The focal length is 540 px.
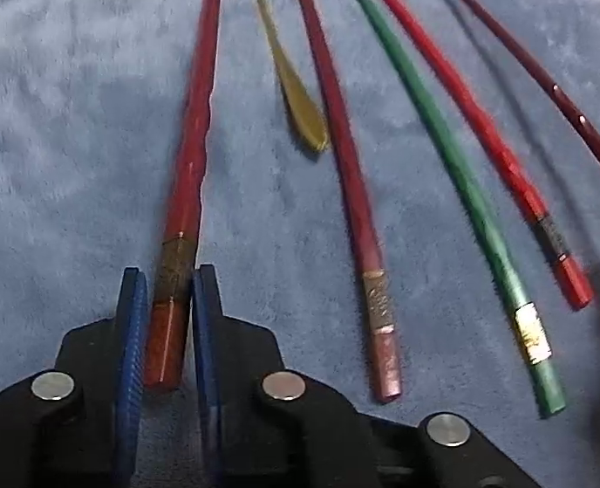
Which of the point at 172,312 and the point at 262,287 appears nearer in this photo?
the point at 172,312

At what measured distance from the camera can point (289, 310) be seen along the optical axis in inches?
6.30

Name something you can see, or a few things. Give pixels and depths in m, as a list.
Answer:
- maroon chopstick (344,147): 0.187 m
- outermost red chopstick (197,99): 0.179 m
- bright red chopstick (462,97): 0.214 m
- green chopstick (462,169): 0.197 m
- gold spoon (275,37): 0.205 m

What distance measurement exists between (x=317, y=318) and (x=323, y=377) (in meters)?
0.018

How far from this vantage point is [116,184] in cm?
16.0

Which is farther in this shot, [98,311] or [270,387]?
[98,311]

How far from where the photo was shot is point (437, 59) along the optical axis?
22.0 cm

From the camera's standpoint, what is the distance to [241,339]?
98 mm

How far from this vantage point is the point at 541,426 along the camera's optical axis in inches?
6.50

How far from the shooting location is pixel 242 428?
7.8cm

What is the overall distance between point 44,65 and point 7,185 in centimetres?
5.2

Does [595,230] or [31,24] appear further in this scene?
[595,230]

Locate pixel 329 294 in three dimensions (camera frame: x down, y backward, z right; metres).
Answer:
(0.016, -0.166, 0.009)

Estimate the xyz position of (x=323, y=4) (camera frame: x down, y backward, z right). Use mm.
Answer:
(-104, -222, 14)

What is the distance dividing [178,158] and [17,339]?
0.250 ft

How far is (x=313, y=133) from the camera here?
0.183 meters

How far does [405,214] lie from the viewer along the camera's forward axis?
18.6 centimetres

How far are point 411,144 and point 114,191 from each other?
110mm
